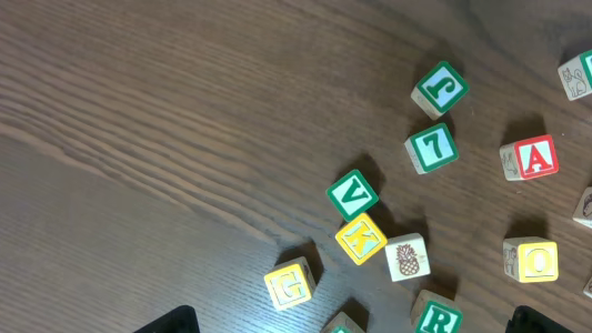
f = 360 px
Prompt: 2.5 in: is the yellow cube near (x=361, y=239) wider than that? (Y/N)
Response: N.

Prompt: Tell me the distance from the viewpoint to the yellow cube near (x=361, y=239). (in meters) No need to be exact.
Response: 0.28 m.

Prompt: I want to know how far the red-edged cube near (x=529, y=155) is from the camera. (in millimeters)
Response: 271 mm.

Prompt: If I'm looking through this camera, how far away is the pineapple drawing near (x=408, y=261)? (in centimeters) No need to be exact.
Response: 28 cm.

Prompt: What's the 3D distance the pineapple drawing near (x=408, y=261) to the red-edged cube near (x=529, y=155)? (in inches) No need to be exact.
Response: 5 in.

